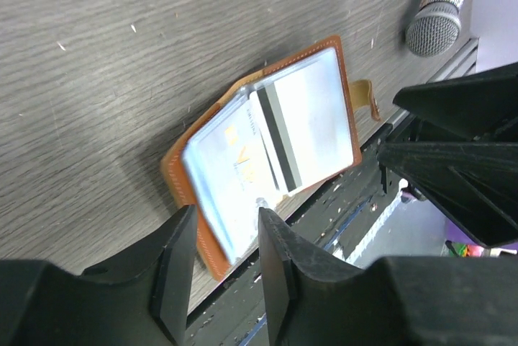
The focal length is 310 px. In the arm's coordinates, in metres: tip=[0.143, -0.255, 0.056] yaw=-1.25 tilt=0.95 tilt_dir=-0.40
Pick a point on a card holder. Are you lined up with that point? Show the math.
Card holder: pixel (177, 179)
Spot straight below the gripper: (186, 198)
Offset right in the image ≈ -0.006 m
Offset up in the image ≈ 0.011 m
Image right, in the arm's axes = (cos(yaw), sin(yaw)) = (cos(-1.25), sin(-1.25)) = (0.315, -0.949)
Image up, in the arm's axes = (-sin(yaw), cos(yaw)) = (0.949, 0.315)
Move = offset right · image right + offset up · image up = -0.006 · (0.315, -0.949) + 0.011 · (0.949, 0.315) = (0.009, 0.009) m
Goal = tip + move = (0.143, -0.255) + (0.009, 0.009) = (0.152, -0.246) m
Distance to move = √(0.009² + 0.009²) = 0.013 m
Lined up (within 0.02 m)? 0.013 < 0.02, so yes
